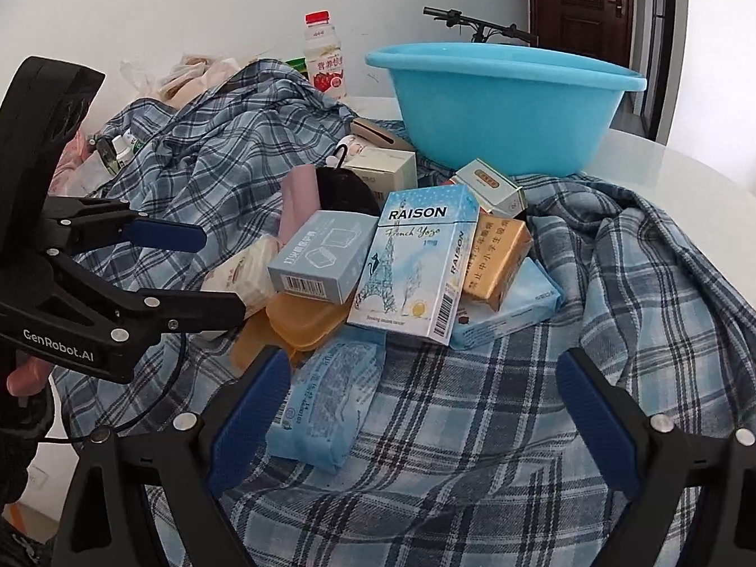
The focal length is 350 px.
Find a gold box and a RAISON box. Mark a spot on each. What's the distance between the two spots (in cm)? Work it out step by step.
Gold box: at (493, 257), depth ≈ 18.5 cm
RAISON box: at (417, 263), depth ≈ 18.0 cm
Difference across the image ≈ 4.1 cm
Depth difference = 18.5 - 18.0 = 0.5 cm
Straight-line distance = √(difference across the image² + depth difference²) = √(4.1² + 0.5²) = 4.1 cm
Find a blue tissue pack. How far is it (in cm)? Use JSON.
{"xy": [327, 399], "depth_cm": 15.3}
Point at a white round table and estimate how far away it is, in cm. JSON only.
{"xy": [704, 213], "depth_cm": 29.0}
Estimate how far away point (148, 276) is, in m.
0.254
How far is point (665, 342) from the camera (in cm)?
17.4
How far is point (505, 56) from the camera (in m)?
0.430
